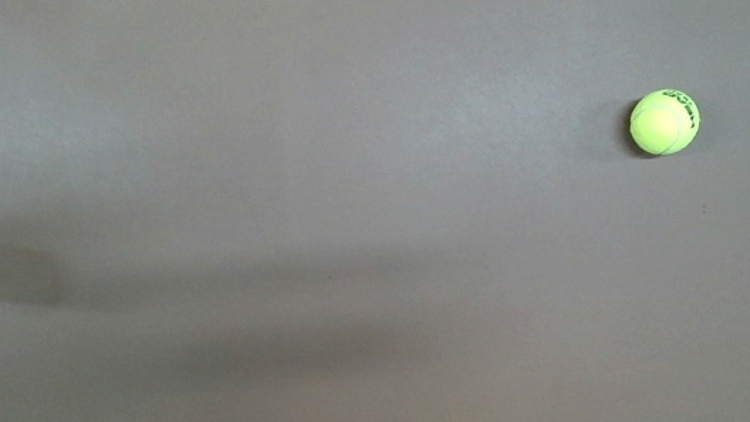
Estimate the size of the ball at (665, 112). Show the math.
Real size: about 6.5 cm
Endpoints: (665, 90), (665, 154)
Size in the image = 154 - 90 = 64 px
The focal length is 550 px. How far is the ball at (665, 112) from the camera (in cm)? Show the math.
Distance = focal length * real size / size in the image = 550 * 6.5 / 64 = 55.9 cm
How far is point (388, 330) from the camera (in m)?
0.650
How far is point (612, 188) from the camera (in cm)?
62.0
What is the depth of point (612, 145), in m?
0.613
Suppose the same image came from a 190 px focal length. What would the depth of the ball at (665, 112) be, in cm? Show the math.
Distance = focal length * real size / size in the image = 190 * 6.5 / 64 = 19.3 cm
